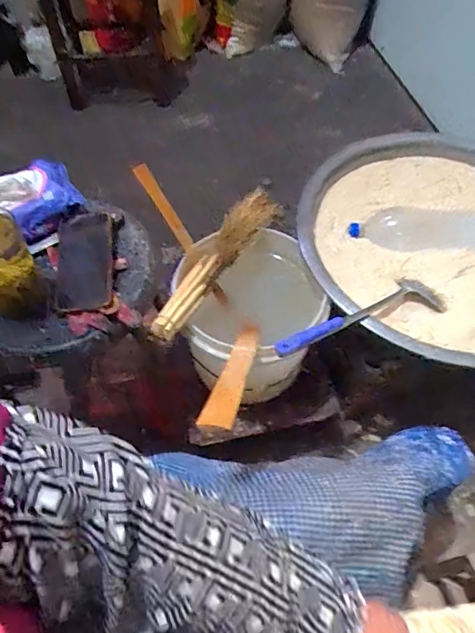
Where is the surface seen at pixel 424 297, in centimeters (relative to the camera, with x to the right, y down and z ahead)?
(30.6, -3.2, 75.5)

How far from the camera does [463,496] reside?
0.94 metres

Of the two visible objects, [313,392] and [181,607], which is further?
[313,392]

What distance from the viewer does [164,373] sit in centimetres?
110.8

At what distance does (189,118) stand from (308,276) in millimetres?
1234

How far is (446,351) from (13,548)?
2.070 ft

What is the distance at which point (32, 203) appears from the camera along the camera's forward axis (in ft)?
2.23

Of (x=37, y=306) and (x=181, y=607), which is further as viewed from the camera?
(x=37, y=306)

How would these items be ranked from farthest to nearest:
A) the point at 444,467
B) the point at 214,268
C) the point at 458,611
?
the point at 214,268 → the point at 444,467 → the point at 458,611

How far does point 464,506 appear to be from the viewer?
91.9 cm

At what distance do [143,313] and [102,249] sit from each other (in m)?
0.13

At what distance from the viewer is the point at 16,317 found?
0.63 m

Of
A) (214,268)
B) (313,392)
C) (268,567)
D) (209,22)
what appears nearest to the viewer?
(268,567)

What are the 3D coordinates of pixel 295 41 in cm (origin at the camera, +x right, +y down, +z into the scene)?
(22.5, -106.6, 179.1)

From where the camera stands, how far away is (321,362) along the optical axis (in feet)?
2.83

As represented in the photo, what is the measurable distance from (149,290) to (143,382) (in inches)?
18.82

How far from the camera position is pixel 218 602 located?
0.30 meters

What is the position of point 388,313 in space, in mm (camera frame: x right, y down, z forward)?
(249, -4, 761)

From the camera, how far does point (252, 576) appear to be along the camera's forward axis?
0.31 meters

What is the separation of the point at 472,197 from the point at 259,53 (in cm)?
125.1

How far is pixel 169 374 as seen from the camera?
1.10 m

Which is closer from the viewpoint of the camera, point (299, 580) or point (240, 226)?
point (299, 580)

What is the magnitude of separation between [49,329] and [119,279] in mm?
120
